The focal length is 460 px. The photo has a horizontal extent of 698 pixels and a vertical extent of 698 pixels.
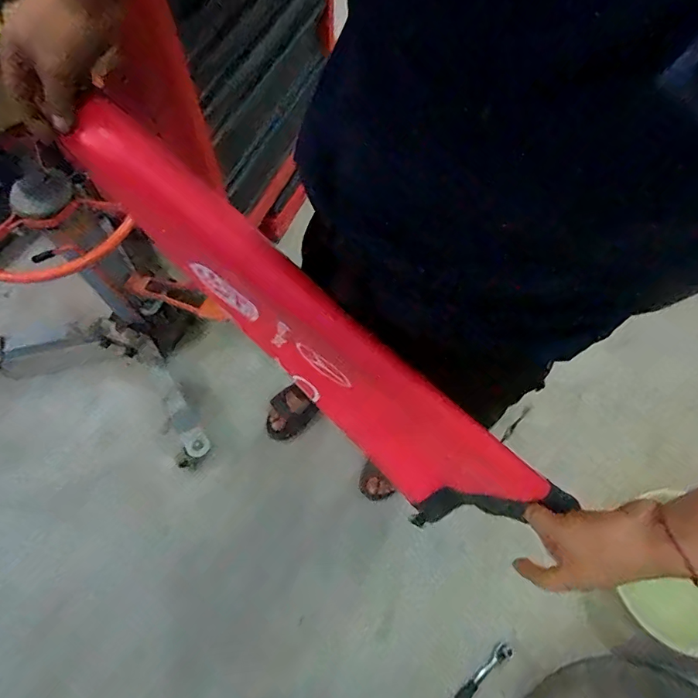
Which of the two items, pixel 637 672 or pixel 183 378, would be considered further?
pixel 183 378

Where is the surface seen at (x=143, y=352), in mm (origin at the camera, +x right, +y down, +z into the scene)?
(-586, 9, 1302)

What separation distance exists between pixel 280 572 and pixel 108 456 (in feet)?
1.921

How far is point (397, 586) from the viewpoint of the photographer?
4.052 ft

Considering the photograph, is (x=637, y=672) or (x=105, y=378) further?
(x=105, y=378)

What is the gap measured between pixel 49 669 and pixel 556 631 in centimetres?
119.8

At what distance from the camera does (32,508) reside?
48.84 inches

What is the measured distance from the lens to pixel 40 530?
3.994 feet

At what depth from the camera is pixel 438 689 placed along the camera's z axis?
112.1 centimetres

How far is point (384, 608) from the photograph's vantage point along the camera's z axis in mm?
1219

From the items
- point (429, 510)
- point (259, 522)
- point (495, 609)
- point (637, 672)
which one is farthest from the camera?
point (259, 522)

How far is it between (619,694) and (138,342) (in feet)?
4.637

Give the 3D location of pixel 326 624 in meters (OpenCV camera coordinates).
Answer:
(-0.061, 0.728, 1.214)

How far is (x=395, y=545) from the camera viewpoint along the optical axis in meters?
1.278

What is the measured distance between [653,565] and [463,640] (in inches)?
38.63

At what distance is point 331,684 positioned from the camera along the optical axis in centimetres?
117.6

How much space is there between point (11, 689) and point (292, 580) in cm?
66.6

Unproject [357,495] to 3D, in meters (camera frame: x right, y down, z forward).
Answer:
(0.025, 0.428, 1.341)

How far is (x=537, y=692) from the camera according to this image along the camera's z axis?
103.9 cm

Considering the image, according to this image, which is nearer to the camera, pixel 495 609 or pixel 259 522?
pixel 495 609

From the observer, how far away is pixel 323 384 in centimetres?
60.6

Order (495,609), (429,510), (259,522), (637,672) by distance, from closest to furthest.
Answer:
(429,510) → (637,672) → (495,609) → (259,522)

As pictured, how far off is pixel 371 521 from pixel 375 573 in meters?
0.133
